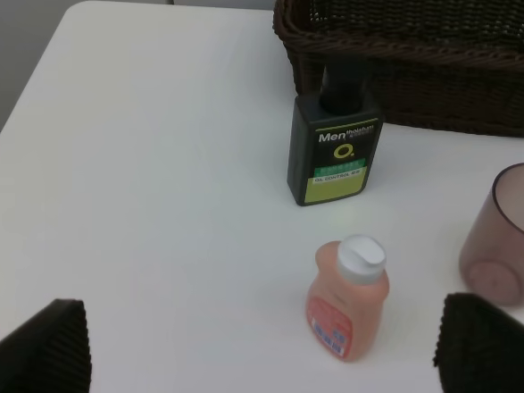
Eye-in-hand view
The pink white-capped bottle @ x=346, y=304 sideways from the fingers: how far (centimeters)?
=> Approximately 6.7 centimeters to the right.
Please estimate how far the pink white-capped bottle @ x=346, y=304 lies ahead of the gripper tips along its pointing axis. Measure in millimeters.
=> 216 millimeters along the approach axis.
